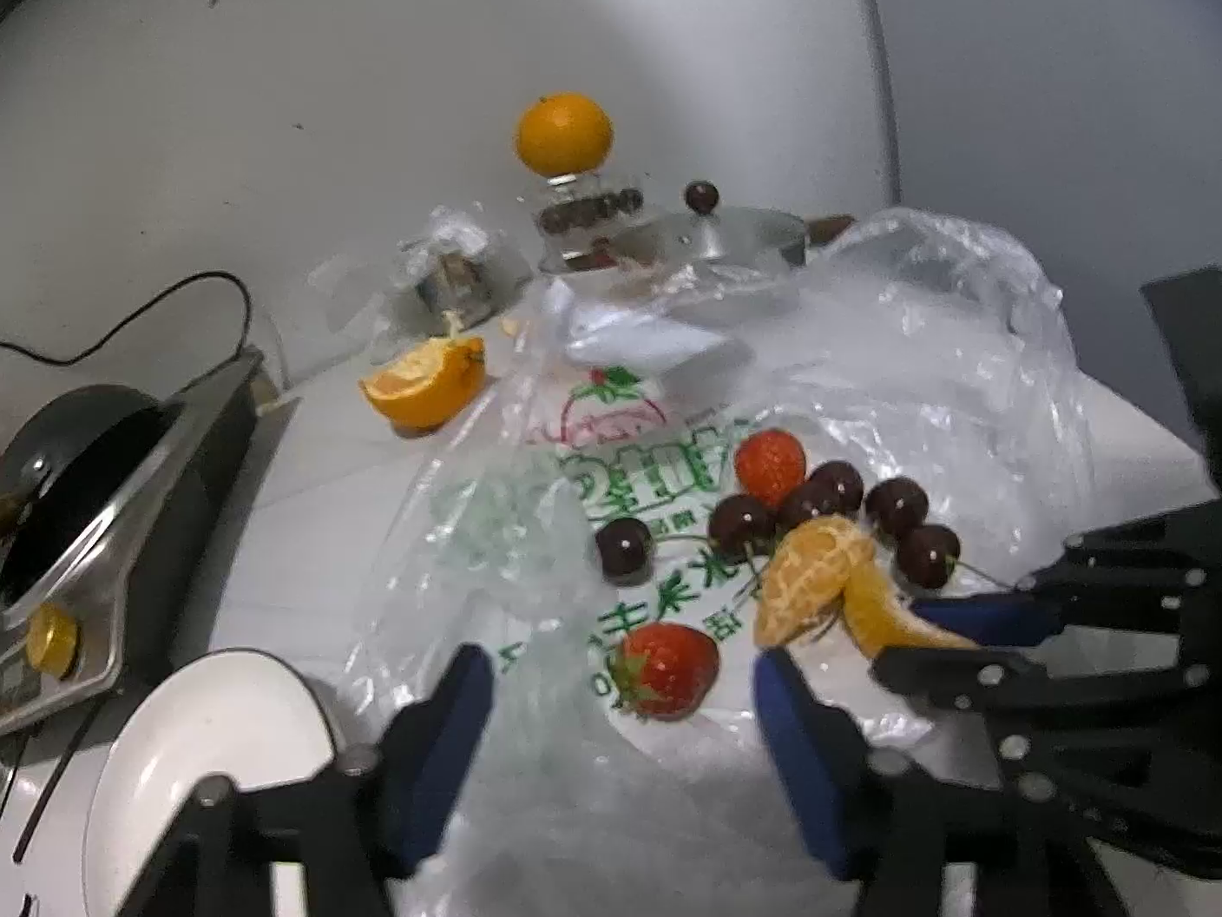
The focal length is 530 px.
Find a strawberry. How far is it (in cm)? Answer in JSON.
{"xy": [666, 668], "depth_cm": 16.1}
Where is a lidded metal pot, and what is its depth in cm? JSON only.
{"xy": [735, 234], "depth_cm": 37.5}
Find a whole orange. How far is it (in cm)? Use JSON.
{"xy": [562, 134], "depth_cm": 39.0}
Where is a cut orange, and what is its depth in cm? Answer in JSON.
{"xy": [423, 381], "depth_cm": 32.7}
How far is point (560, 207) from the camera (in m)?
0.461
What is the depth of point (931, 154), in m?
0.406
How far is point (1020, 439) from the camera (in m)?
0.191
